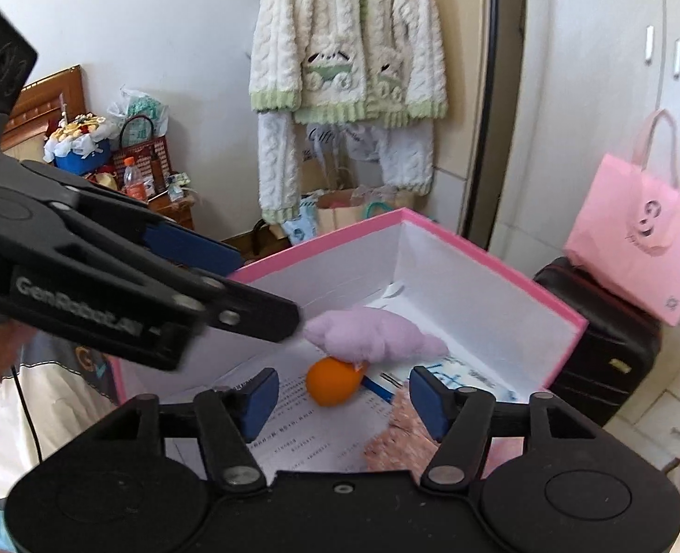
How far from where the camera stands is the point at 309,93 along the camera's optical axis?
776 mm

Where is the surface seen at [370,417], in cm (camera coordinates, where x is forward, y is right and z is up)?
(27.2, 2.5, -11.7)

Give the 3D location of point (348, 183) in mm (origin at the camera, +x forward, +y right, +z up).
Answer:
(1524, 38, 418)

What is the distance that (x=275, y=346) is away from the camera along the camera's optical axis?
12.65 inches

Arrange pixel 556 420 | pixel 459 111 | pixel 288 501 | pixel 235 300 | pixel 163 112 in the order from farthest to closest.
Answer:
pixel 163 112 > pixel 459 111 > pixel 235 300 > pixel 556 420 > pixel 288 501

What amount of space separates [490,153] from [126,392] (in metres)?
1.131

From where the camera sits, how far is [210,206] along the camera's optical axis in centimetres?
142.0

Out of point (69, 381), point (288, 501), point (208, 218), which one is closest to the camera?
point (288, 501)

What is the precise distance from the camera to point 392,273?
0.380 m

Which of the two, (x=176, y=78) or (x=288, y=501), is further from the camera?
(x=176, y=78)

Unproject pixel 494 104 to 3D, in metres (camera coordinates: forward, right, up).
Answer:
(0.911, 0.477, 0.542)

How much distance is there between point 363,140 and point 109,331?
130.9cm

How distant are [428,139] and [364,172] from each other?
41.0cm

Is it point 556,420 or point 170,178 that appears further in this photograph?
point 170,178

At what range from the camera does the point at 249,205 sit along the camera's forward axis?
153.9cm

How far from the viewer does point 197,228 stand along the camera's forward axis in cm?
143.3

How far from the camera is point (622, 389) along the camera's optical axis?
53.1cm

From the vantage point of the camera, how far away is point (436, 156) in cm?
110.5

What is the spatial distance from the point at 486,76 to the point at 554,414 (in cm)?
68.1

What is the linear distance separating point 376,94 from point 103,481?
96.0 cm

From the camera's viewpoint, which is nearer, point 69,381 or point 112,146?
point 69,381

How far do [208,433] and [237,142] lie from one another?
146.8 centimetres

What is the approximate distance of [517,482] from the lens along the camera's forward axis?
0.046 m
